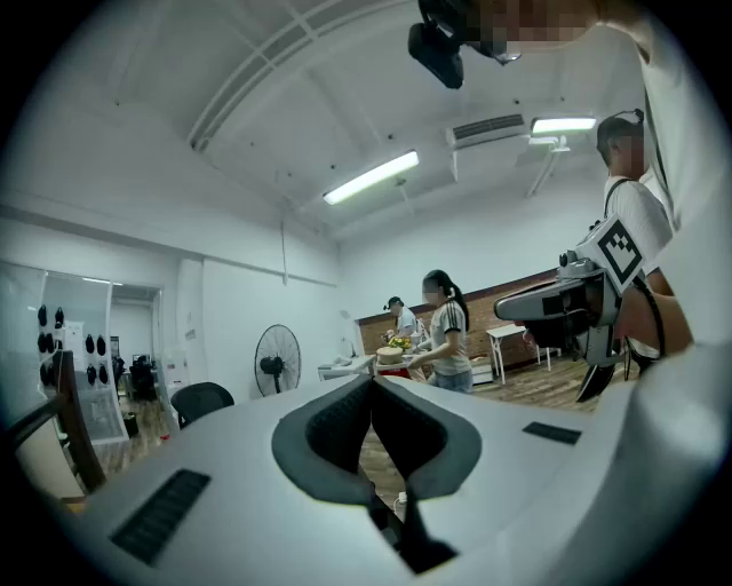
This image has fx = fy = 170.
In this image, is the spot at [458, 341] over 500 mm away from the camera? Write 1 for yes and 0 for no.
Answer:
1
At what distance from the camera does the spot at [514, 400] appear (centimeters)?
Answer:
149.6 cm
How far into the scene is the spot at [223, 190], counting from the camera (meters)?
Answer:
1.526 m
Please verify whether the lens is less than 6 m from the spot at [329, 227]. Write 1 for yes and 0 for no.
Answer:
1
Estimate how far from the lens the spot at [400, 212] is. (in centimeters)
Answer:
300.7 cm
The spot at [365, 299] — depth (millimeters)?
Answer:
3332 mm
